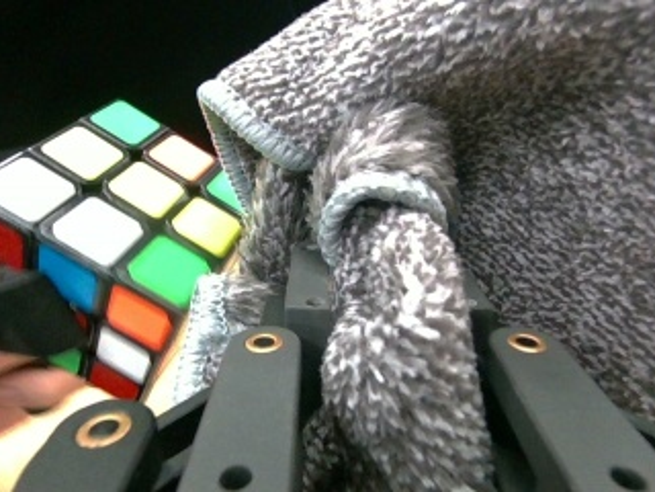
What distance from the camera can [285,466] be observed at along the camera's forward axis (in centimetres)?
5.1

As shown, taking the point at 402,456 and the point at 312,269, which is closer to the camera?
the point at 402,456

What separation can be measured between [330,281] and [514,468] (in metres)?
0.04

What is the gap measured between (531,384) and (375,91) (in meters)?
0.06

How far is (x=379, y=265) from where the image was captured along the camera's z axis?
0.07 metres

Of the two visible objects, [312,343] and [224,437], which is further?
[312,343]

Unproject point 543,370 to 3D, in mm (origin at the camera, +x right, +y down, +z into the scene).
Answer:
(32, 18, 64)

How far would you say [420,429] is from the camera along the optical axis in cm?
6.1

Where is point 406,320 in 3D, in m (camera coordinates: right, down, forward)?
(0.011, 0.011, 0.063)

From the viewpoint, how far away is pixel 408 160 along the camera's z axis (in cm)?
7.7

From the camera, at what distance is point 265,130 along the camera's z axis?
85 mm

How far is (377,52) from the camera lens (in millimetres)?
80

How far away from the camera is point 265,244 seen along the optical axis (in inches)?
3.81

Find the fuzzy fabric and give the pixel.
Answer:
(555, 185)

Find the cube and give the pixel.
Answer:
(109, 220)

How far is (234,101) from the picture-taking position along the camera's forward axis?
0.09 m
